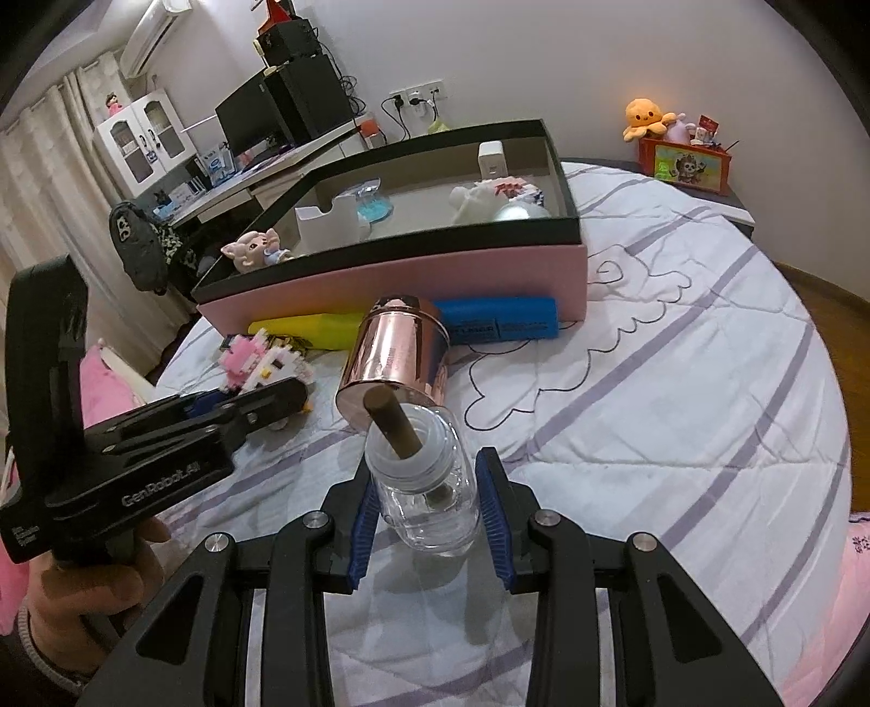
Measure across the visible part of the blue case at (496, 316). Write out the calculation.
Actual span ~ 2.3 cm
Opposite edges: (495, 296), (498, 342)
Span in pixels = sqrt((498 - 495)**2 + (342 - 296)**2) = 46 px
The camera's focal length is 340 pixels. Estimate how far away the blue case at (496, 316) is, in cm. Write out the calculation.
Depth = focal length * actual span / span in pixels = 340 * 2.3 / 46 = 17.0 cm
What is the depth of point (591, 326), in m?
0.157
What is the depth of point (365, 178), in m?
0.346
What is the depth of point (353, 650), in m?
0.095
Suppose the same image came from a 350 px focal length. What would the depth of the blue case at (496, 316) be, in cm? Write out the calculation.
Depth = focal length * actual span / span in pixels = 350 * 2.3 / 46 = 17.5 cm
